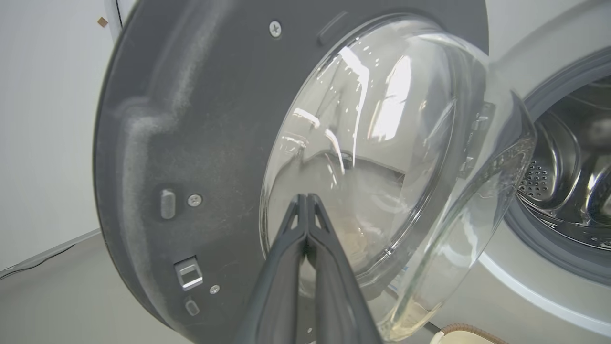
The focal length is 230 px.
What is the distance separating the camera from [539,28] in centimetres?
28.1

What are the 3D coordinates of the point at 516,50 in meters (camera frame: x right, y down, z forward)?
(0.293, -0.160, 0.308)

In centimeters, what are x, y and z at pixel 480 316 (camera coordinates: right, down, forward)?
(35.3, 29.9, 45.0)

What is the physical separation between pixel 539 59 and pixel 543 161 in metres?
0.18

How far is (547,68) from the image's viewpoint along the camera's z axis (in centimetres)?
29.6

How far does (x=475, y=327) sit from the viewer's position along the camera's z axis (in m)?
0.41

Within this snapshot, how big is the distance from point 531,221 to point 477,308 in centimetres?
21.3

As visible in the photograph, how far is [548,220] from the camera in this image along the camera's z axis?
374 millimetres

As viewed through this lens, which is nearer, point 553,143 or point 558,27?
point 558,27

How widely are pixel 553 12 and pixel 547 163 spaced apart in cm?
23.8

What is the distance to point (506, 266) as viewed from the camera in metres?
0.41

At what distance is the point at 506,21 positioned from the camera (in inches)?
11.77

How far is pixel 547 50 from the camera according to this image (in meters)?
0.29

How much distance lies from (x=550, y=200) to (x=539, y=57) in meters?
0.24

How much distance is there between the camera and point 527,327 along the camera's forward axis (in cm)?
39.3

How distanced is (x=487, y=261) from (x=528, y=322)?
4.80 inches

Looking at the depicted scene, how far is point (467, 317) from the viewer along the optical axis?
460 millimetres

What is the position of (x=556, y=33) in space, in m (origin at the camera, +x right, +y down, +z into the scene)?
(0.321, -0.168, 0.275)

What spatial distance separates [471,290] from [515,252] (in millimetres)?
118
